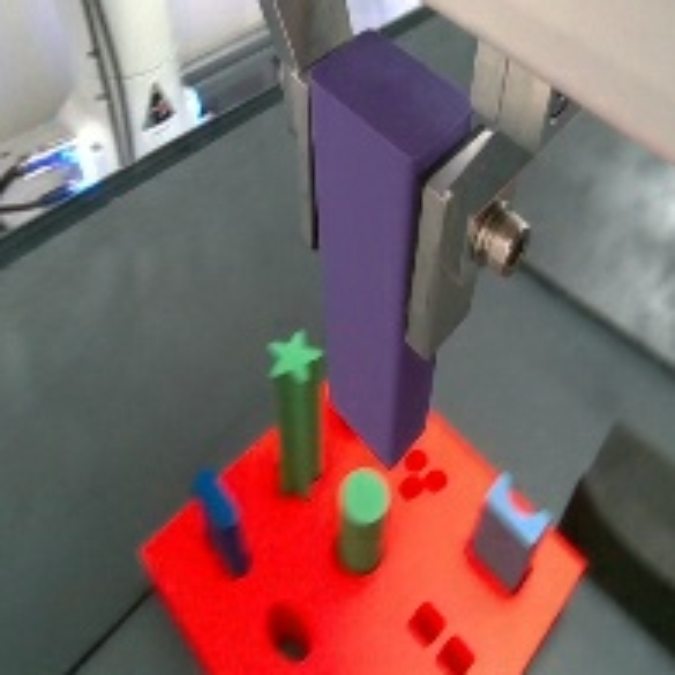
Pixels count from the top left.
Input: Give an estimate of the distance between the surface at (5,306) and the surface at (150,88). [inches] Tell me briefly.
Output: Going straight from the surface at (5,306) to the surface at (150,88) covers 10.7 inches.
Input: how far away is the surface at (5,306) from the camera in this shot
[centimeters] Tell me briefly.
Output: From the viewpoint of this photo, the surface at (5,306) is 37.1 centimeters away.
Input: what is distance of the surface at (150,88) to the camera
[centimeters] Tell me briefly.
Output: Looking through the camera, the surface at (150,88) is about 57.5 centimeters away.
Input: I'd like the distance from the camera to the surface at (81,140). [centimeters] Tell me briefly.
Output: From the lens, the surface at (81,140) is about 59.6 centimeters away.
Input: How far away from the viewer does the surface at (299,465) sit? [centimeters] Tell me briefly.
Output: The z-distance from the camera to the surface at (299,465) is 39.4 centimeters.
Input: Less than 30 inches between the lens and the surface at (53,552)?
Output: Yes
